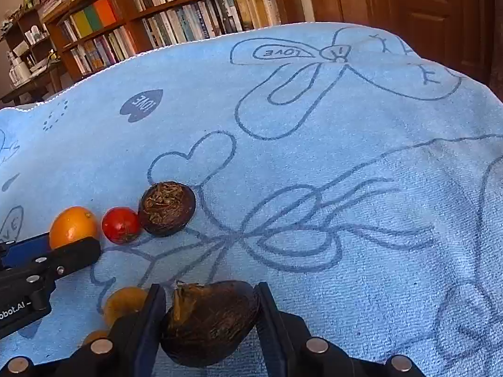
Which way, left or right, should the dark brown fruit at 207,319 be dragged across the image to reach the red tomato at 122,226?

Left

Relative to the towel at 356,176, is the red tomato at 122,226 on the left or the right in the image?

Left

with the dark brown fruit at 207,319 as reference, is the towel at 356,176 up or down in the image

Up

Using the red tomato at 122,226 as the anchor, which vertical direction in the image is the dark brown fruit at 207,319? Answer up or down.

Down

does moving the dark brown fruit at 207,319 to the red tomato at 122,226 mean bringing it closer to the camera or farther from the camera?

Farther

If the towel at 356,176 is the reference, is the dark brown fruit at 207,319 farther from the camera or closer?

Closer

